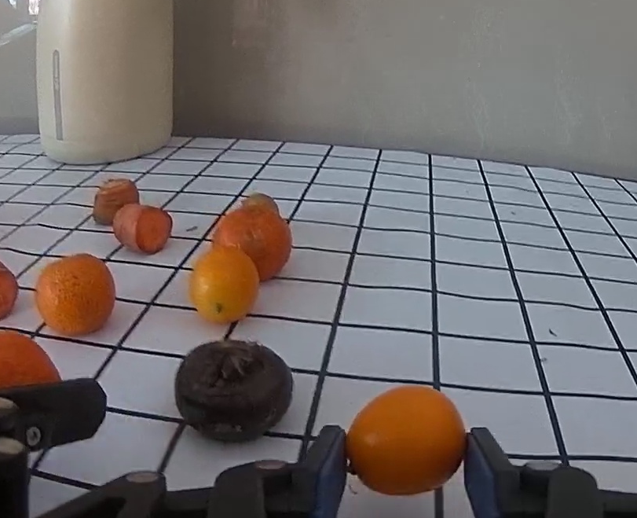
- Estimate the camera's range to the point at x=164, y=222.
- 0.352 m
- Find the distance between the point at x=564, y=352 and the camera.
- 0.264 m
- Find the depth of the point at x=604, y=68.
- 0.533 m
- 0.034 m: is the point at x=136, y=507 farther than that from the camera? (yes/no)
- yes
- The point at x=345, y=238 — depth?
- 0.380 m
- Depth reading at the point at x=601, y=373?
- 0.248 m
